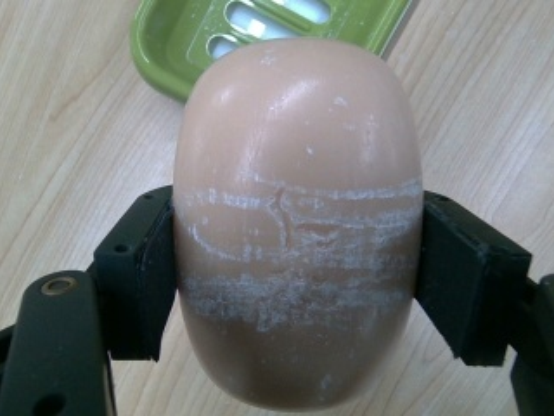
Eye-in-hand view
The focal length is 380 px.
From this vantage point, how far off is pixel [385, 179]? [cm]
That's 7 cm.
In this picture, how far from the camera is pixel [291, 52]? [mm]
Maybe 69 mm.
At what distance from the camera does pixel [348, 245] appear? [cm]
It's roughly 7 cm from the lens.
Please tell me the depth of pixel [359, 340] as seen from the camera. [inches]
Approximately 3 in.
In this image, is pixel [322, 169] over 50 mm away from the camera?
yes
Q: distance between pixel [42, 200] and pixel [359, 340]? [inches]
I get 7 in.
